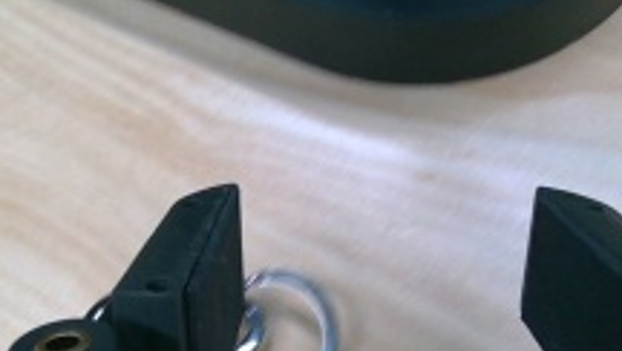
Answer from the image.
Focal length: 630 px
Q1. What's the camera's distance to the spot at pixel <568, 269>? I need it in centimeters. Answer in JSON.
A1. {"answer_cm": 9.0}

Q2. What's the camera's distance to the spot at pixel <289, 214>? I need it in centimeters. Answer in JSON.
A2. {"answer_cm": 17.1}

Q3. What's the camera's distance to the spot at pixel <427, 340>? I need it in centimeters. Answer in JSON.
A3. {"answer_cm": 15.1}

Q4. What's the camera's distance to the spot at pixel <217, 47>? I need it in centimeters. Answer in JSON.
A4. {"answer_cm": 19.9}

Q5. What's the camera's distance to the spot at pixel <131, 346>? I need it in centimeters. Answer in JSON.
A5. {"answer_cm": 7.3}

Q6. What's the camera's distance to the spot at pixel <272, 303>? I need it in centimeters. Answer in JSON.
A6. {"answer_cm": 16.2}

